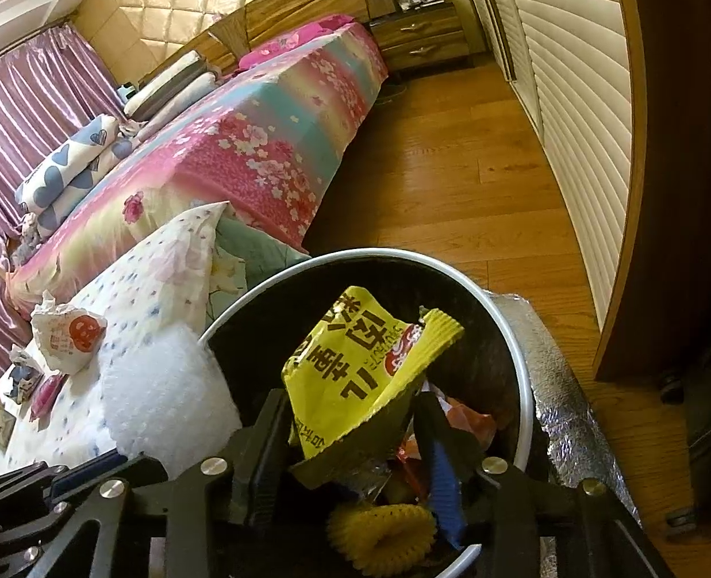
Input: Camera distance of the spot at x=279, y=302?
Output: 0.231m
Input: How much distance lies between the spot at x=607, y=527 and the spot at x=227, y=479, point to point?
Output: 0.086m
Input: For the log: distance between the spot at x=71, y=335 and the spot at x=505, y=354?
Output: 0.317m
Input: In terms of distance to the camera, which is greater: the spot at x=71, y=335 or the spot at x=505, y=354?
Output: the spot at x=71, y=335
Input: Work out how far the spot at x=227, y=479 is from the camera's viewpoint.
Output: 0.068m
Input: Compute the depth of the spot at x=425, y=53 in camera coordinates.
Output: 1.735m
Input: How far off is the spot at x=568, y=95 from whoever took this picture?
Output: 0.545m
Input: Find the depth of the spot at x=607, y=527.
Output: 0.049m
